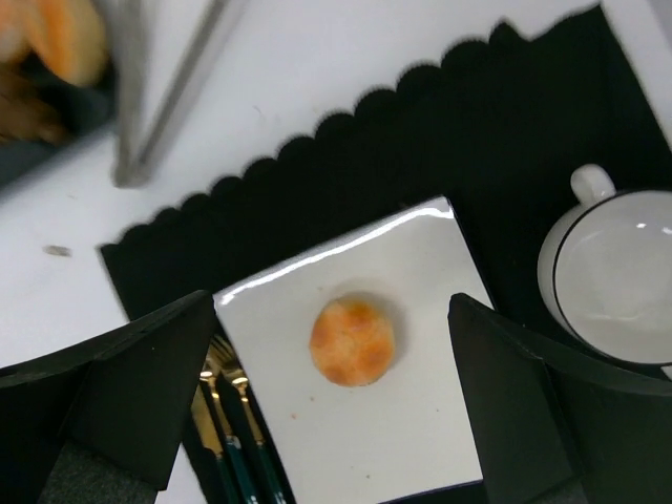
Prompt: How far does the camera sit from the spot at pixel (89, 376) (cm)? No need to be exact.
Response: 8 centimetres

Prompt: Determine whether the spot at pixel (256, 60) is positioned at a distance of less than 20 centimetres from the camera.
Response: no

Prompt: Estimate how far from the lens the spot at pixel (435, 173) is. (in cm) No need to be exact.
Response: 32 centimetres

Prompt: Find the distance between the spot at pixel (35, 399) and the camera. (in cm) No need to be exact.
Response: 7 centimetres

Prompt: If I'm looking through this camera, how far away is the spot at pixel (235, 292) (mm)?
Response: 344 millimetres

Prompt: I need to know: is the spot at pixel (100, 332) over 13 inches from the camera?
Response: yes

